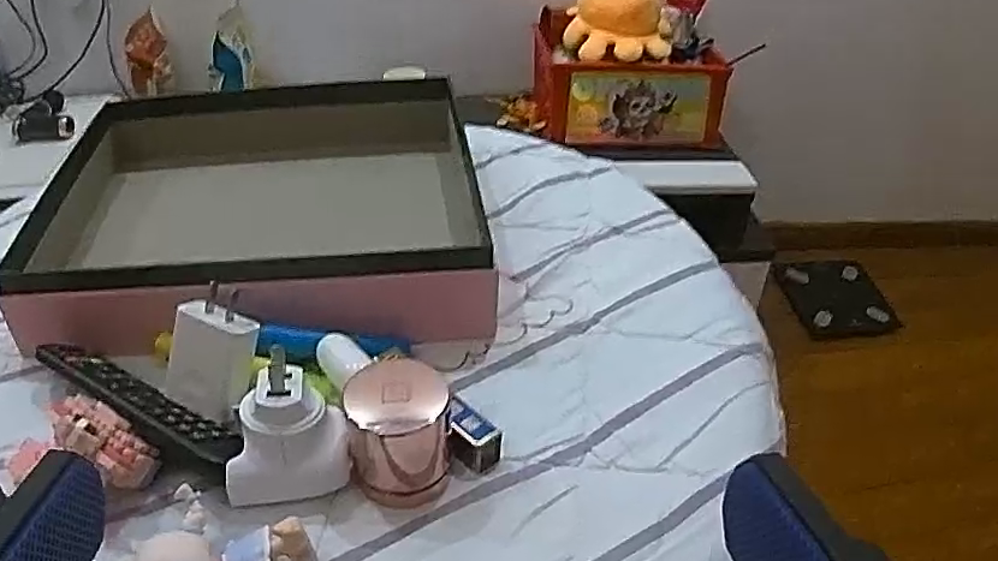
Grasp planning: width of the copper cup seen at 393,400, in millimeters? 39 mm.
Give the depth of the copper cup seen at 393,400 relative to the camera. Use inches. 12 in.
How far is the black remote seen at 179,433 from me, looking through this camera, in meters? 0.32 m.
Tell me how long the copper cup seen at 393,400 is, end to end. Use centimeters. 7 cm.
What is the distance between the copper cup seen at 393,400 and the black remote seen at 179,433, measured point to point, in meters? 0.10 m.
